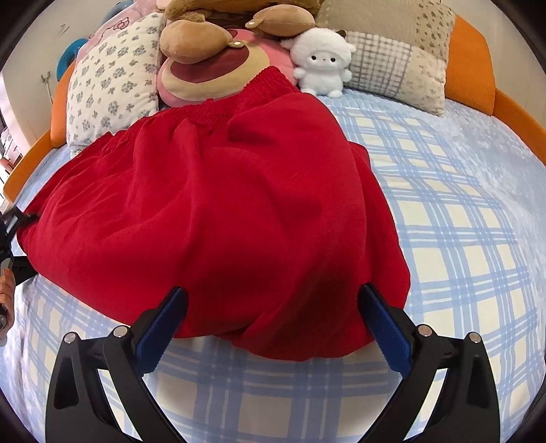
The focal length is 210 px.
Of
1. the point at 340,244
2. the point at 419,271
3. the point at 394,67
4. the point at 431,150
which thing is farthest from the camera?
the point at 394,67

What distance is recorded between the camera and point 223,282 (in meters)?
0.094

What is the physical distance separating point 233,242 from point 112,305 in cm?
9.9

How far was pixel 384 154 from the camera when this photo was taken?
0.223 m

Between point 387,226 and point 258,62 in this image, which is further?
point 258,62

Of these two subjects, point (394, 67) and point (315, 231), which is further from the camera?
point (394, 67)

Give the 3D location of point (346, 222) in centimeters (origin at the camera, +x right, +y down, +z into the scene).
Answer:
(3.1, -0.2, 8.6)

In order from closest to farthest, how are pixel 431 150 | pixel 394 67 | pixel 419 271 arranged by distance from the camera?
pixel 419 271, pixel 431 150, pixel 394 67

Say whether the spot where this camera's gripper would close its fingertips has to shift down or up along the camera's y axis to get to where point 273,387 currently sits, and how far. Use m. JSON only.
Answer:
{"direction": "down", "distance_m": 0.056}

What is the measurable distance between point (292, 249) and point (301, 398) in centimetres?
8.8

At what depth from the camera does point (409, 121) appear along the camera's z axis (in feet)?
0.965

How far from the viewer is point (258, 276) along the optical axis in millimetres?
92

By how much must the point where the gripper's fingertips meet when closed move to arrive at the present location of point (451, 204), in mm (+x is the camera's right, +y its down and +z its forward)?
(184, -59, 28)

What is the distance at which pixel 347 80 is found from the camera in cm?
35.0

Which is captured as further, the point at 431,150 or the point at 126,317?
the point at 431,150

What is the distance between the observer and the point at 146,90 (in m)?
0.369

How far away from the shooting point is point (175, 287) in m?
0.095

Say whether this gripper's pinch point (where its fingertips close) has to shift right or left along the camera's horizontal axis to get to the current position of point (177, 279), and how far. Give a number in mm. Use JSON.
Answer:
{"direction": "left", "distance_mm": 50}

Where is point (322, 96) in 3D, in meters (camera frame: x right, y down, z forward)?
(0.105, -0.276, 0.374)

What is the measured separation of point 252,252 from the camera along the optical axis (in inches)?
3.61

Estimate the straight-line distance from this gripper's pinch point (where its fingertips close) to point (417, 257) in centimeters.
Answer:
11.0

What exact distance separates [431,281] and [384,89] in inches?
17.91

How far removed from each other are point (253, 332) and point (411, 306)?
106 millimetres

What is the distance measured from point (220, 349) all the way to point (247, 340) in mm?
32

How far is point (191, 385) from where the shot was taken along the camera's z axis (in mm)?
93

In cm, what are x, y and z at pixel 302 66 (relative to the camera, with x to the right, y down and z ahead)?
(6.0, -33.1, 33.6)

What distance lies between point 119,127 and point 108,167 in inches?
12.33
